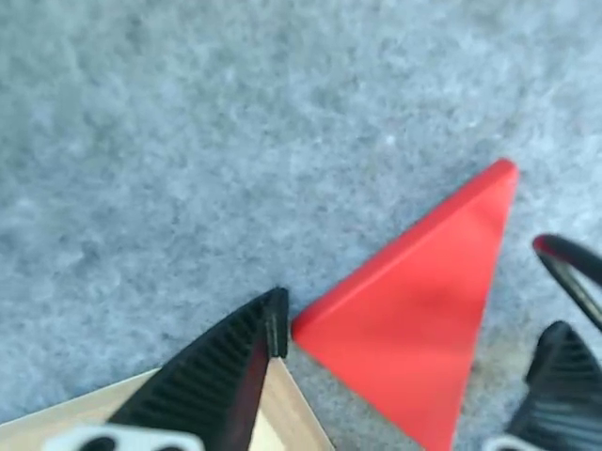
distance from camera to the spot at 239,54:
9 centimetres
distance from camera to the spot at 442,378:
12 centimetres
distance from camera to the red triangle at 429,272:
10 centimetres
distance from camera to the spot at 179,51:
9 centimetres
